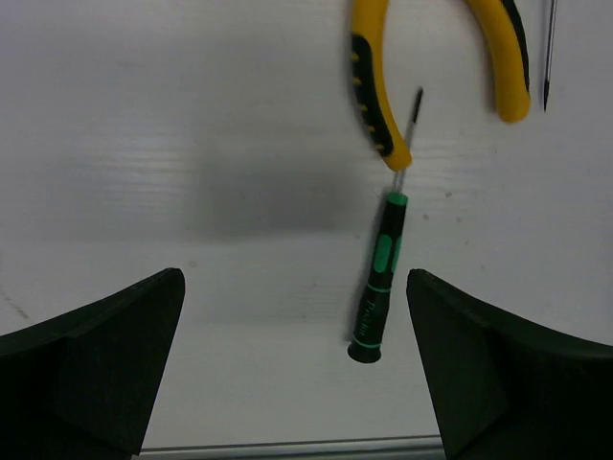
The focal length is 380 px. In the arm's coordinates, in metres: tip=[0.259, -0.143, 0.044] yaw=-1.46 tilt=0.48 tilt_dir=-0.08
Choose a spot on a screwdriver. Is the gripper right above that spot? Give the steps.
Screwdriver: at (365, 349)
Where the gripper would land: (289, 233)
Offset right in the picture ≈ 0.040 m
Offset up in the picture ≈ -0.069 m
Picture right, in the arm's axes = (cos(yaw), sin(yaw)) = (cos(-1.46), sin(-1.46)) = (0.111, -0.994)
Picture up, in the arm's axes = (-sin(yaw), cos(yaw)) = (0.994, 0.111)
Move = offset right × picture right + offset up × picture up = 0.040 × (0.111, -0.994) + (-0.069) × (0.994, 0.111) = (-0.064, -0.047) m
Goal = tip + move = (0.259, -0.143) + (-0.064, -0.047) = (0.195, -0.190) m
Length of the move = √((-0.064)² + (-0.047)²) = 0.079 m
Lined up (within 0.02 m)? 0.079 ≥ 0.02, so no
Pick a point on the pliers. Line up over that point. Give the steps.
Pliers: at (499, 18)
Where the gripper would land: (289, 233)
Offset right in the picture ≈ 0.084 m
Offset up in the picture ≈ 0.093 m
Picture right, in the arm's axes = (cos(yaw), sin(yaw)) = (cos(-1.46), sin(-1.46)) = (0.111, -0.994)
Picture up, in the arm's axes = (-sin(yaw), cos(yaw)) = (0.994, 0.111)
Move = offset right × picture right + offset up × picture up = 0.084 × (0.111, -0.994) + 0.093 × (0.994, 0.111) = (0.102, -0.073) m
Goal = tip + move = (0.259, -0.143) + (0.102, -0.073) = (0.361, -0.216) m
Length of the move = √(0.102² + (-0.073)²) = 0.125 m
Lined up to begin with (within 0.02 m)? 0.125 ≥ 0.02, so no
